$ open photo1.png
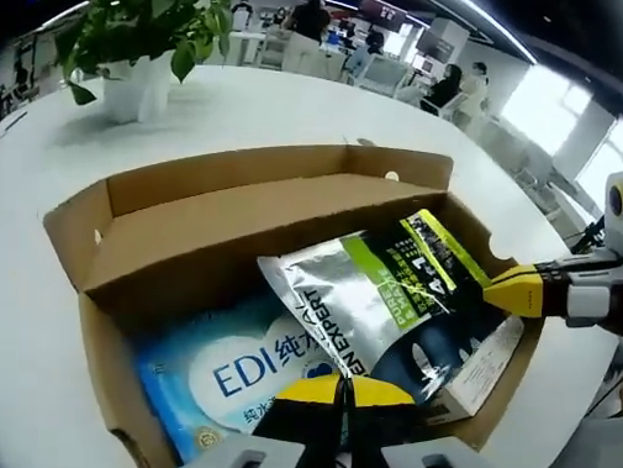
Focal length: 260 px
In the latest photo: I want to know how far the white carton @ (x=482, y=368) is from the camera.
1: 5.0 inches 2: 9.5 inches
1: 5.0 inches
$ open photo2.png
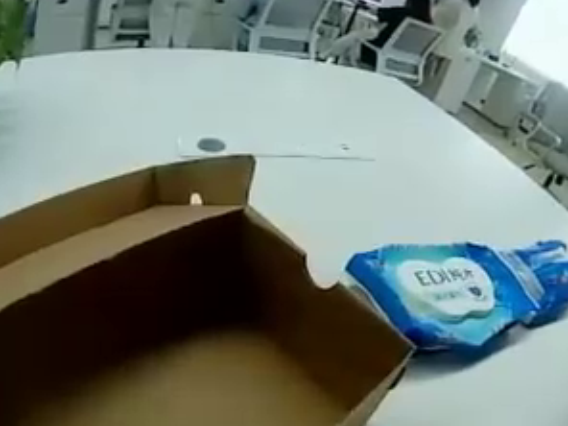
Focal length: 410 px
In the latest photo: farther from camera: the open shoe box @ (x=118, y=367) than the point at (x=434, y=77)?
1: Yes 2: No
2: No
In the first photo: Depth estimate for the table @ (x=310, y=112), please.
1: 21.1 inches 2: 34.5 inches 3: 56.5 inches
1: 21.1 inches
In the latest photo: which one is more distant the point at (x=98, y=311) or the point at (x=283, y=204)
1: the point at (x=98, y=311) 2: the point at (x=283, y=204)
2: the point at (x=283, y=204)
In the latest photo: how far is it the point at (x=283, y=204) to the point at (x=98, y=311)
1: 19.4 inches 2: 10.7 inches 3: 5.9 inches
2: 10.7 inches
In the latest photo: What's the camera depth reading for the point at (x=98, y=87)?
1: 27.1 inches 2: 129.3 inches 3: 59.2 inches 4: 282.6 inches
1: 27.1 inches
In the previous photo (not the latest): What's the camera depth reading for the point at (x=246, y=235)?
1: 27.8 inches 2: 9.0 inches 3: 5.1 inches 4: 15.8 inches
3: 5.1 inches
